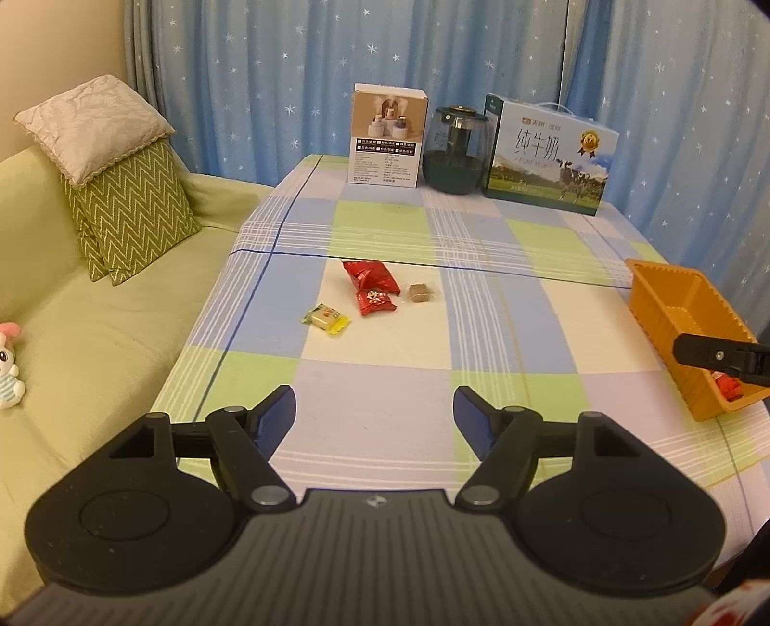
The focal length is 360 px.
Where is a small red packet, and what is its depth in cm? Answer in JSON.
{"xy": [376, 302], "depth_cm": 38.9}
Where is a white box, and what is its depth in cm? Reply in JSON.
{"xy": [388, 135], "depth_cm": 60.8}
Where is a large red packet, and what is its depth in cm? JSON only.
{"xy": [371, 276], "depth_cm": 39.9}
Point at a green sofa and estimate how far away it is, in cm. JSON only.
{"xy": [96, 337], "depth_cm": 73.2}
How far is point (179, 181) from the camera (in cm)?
107.1
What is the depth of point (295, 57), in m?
0.856
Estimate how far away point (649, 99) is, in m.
0.610
